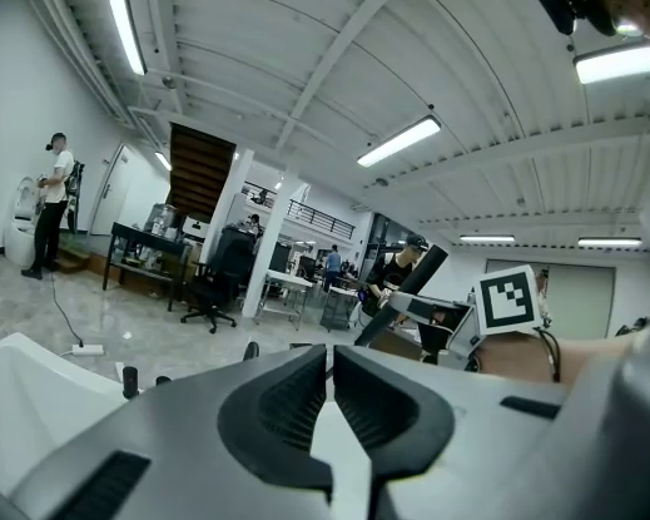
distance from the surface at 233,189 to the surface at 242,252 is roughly 177.5 centimetres
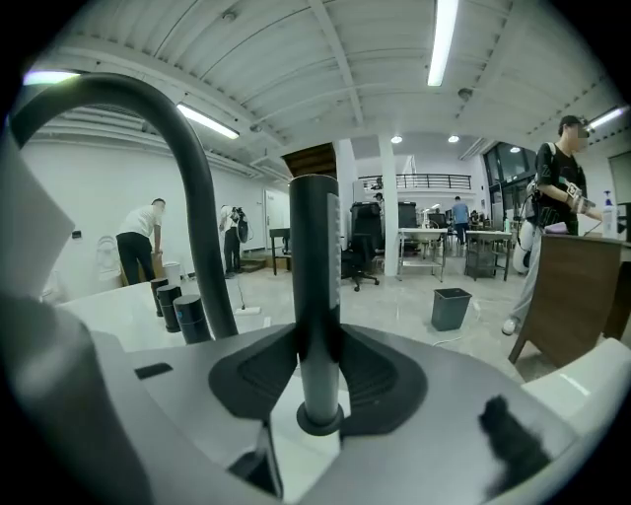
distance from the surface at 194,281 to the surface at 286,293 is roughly 203.3 centimetres
